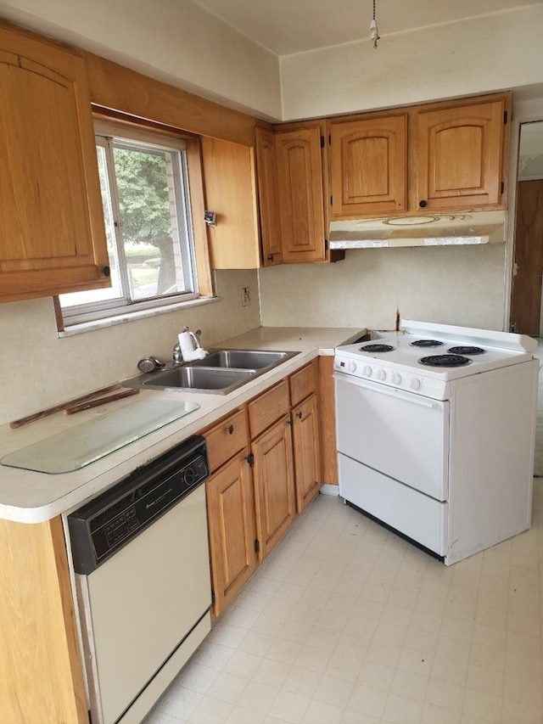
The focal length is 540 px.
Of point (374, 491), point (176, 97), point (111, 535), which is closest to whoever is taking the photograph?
point (111, 535)

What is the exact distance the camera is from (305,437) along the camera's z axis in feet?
9.30

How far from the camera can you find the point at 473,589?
2.28m

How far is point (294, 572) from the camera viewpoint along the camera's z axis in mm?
2455

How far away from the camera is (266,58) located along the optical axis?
2.90m

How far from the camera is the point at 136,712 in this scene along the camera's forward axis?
62.2 inches

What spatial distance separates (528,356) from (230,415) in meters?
1.41

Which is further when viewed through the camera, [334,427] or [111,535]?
[334,427]

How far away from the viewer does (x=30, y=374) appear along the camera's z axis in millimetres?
1962

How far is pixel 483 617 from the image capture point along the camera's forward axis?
6.92ft

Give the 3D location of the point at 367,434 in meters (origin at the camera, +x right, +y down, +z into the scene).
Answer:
(0.49, 0.37, 2.74)

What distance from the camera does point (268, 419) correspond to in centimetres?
240

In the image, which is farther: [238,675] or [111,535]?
[238,675]

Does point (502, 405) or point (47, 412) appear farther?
point (502, 405)

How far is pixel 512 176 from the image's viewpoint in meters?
3.01

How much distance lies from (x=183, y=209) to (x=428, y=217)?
4.42 feet

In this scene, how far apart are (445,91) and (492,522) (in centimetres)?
214

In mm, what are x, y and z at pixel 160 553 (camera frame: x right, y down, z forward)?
(-340, 588, 1654)

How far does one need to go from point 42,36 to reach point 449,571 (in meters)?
2.55

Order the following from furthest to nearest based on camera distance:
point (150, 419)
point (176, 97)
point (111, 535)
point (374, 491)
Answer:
1. point (374, 491)
2. point (176, 97)
3. point (150, 419)
4. point (111, 535)

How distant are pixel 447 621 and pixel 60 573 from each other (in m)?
1.51

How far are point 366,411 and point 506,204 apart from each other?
1.31m

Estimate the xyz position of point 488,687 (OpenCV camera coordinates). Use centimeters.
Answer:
(72, 107, 178)
